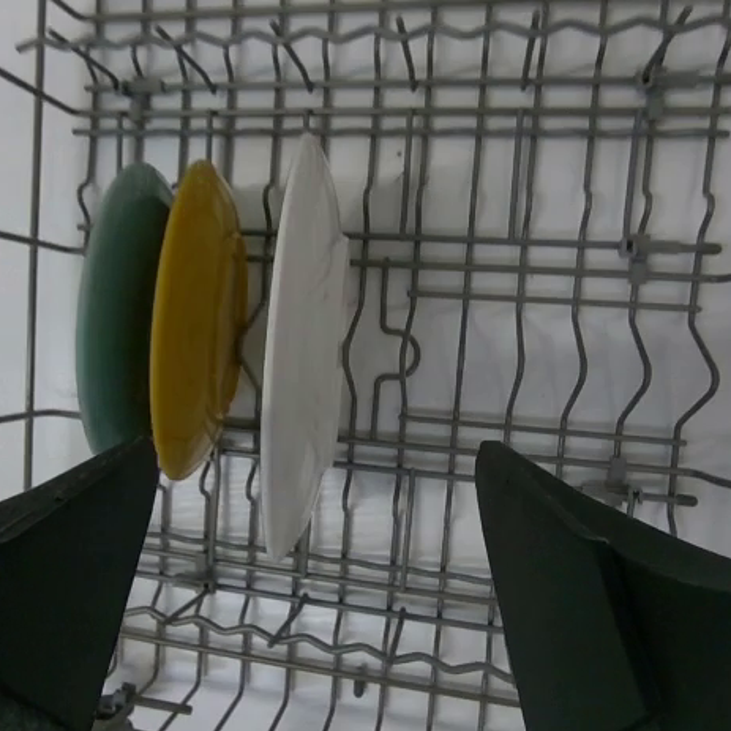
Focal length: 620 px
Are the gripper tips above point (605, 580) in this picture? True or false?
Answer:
True.
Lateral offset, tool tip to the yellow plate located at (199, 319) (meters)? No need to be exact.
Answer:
Looks like 0.05 m to the left.
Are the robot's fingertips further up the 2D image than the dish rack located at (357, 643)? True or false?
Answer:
True.
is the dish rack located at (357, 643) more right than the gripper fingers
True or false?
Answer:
True.
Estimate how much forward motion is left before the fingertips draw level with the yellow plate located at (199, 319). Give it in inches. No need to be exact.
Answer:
4 in in the pointing direction.
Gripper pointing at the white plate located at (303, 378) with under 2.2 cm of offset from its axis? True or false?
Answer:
False.
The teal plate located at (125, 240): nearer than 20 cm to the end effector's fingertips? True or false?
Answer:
True.
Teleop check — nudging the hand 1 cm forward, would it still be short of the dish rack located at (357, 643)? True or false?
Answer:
True.
